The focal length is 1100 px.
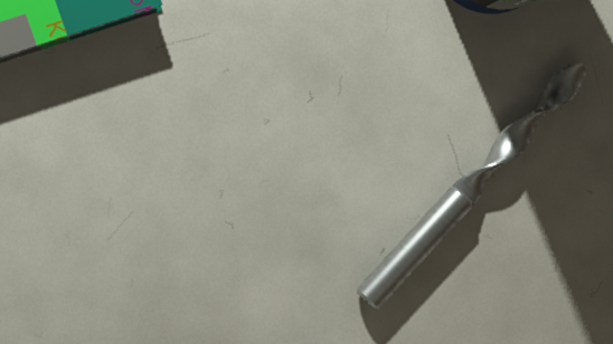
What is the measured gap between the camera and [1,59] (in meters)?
0.438

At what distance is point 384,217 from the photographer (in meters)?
0.461

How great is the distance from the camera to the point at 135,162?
447mm

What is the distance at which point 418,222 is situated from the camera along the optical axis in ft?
1.493

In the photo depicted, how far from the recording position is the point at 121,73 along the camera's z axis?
446mm

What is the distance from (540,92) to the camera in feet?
1.539

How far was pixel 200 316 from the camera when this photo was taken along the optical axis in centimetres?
45.1

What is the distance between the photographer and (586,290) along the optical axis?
473 millimetres
